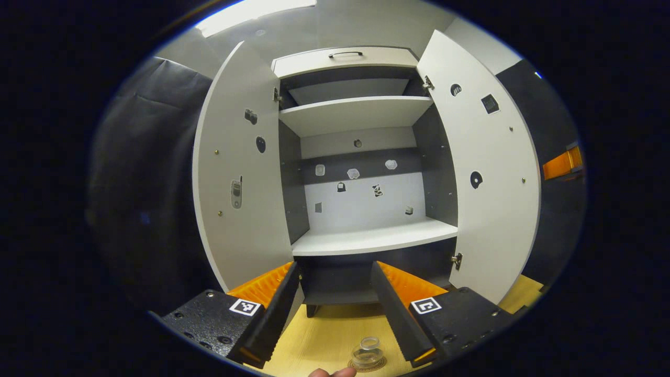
[INFO] the cabinet at (x=360, y=172)/the shelves at (x=374, y=239) closer to camera: shelves
[INFO] pixel (x=462, y=247) range from camera (centimetres): 32.0
[INFO] pixel (x=373, y=94) z distance from camera (centimetres): 59.9
[INFO] camera range to pixel (x=367, y=313) (centimetres): 42.9
[INFO] 3D distance between pixel (x=408, y=188) and the cabinet at (x=360, y=172) (centimetres): 20.7
[INFO] camera depth of pixel (x=408, y=188) (centimetres): 63.1
